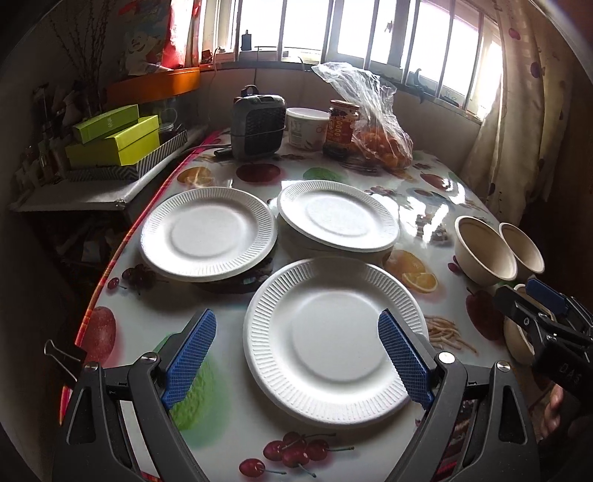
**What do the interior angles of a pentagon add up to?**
540 degrees

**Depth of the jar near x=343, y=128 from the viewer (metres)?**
Close to 0.43 m.

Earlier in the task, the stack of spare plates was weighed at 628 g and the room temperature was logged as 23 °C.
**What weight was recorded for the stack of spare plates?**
The stack of spare plates was recorded at 628 g.

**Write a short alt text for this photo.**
A robot gripper with blue pads reaches over a table set with disposable tableware near a barred window.

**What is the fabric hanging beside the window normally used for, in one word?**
Shading

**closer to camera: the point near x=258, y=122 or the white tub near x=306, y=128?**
The closer one is the point near x=258, y=122.

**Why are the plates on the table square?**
They aren't square; they're round.

